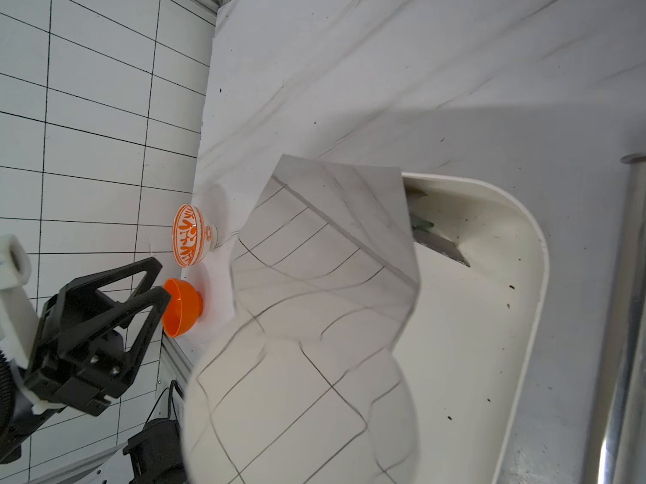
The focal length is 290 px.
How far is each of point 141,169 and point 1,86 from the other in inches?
9.22

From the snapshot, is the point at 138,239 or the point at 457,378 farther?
the point at 138,239

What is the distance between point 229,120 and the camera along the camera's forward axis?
54.3 cm

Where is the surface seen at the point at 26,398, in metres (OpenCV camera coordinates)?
(-0.226, 0.112, 0.192)

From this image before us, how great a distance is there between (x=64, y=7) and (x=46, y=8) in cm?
2.6

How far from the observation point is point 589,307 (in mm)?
227

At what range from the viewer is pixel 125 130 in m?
0.532

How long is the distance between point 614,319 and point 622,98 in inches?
5.41

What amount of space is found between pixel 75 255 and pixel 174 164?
26.7 centimetres

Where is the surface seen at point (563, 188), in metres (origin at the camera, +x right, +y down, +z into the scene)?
(0.175, -0.037, 0.239)

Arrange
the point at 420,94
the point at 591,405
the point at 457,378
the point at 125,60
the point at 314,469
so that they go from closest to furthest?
1. the point at 314,469
2. the point at 591,405
3. the point at 457,378
4. the point at 420,94
5. the point at 125,60

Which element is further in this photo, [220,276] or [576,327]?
[220,276]

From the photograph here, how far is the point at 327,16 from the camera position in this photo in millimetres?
389

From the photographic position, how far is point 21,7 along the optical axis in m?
0.392

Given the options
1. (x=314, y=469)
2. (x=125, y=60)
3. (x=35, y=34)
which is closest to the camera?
(x=314, y=469)

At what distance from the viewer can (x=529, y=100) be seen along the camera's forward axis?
253mm

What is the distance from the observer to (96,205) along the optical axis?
1.719ft

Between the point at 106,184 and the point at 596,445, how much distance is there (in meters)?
0.730

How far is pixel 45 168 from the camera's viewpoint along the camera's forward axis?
454mm

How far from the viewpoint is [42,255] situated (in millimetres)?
477

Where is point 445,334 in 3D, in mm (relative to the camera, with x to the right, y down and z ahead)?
(110, 79, 284)

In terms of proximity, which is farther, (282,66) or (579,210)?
(282,66)

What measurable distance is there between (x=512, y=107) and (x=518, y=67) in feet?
0.099
